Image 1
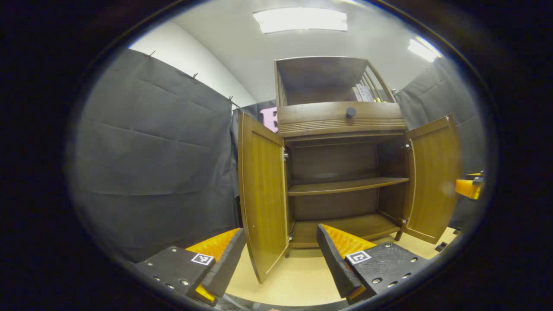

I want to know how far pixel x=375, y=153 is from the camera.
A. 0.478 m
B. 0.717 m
B

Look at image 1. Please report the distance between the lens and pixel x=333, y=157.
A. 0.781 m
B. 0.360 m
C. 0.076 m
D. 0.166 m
A

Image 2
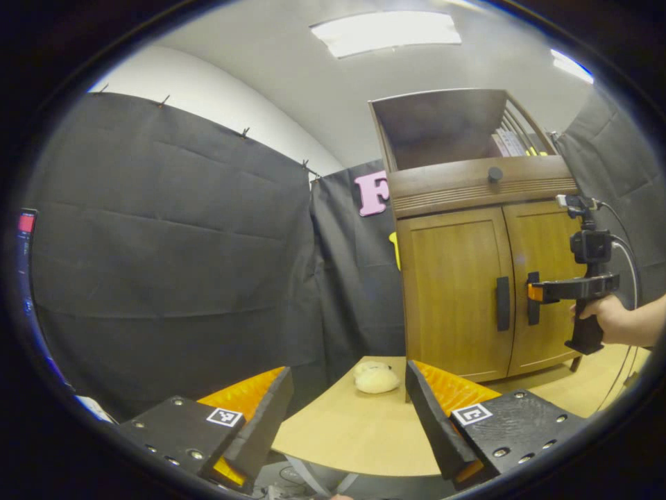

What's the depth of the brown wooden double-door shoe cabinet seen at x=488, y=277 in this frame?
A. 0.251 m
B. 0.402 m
B

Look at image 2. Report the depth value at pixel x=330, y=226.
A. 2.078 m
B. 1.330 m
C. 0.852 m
B

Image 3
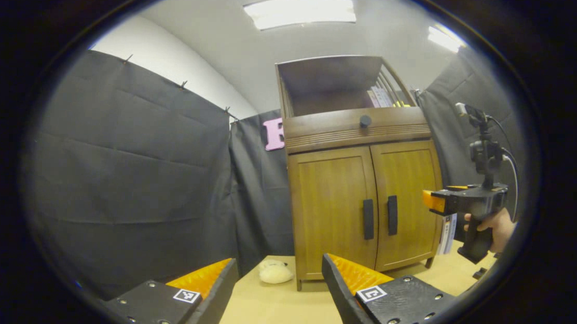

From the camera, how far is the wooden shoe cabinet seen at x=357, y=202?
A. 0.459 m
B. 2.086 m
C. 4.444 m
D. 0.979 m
A

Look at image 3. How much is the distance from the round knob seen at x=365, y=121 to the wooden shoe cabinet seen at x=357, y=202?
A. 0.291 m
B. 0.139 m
A

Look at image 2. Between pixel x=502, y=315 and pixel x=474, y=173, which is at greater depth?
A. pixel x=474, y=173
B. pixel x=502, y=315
A

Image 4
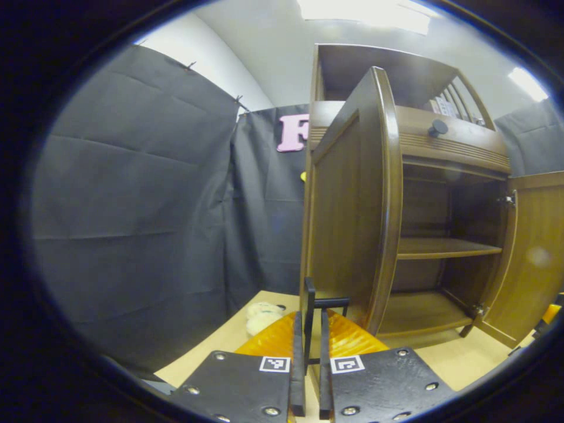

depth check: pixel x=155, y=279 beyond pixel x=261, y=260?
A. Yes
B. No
B

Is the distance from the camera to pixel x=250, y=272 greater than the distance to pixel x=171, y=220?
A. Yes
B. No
A

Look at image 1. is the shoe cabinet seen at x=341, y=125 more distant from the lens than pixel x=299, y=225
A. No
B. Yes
A

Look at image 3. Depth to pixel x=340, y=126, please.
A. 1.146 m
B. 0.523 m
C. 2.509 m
B

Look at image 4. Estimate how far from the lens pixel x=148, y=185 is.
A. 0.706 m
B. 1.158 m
A

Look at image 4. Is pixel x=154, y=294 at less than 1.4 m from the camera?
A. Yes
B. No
A

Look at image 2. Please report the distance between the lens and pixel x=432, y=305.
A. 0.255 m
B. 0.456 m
B

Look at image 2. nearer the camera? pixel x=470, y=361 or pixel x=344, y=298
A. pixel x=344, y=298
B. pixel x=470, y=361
B

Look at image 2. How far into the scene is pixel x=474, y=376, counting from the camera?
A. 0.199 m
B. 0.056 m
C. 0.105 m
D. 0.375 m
D

